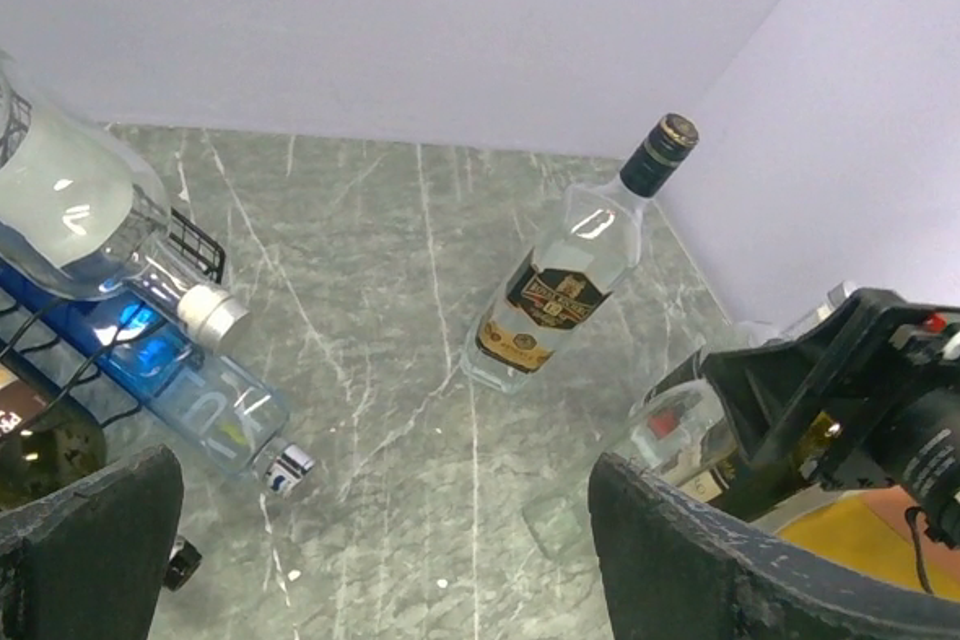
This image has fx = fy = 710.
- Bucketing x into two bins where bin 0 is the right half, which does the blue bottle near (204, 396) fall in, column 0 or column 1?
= column 1
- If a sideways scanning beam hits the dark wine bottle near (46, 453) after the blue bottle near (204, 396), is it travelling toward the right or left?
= left
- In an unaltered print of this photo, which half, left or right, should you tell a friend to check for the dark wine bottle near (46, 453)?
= left
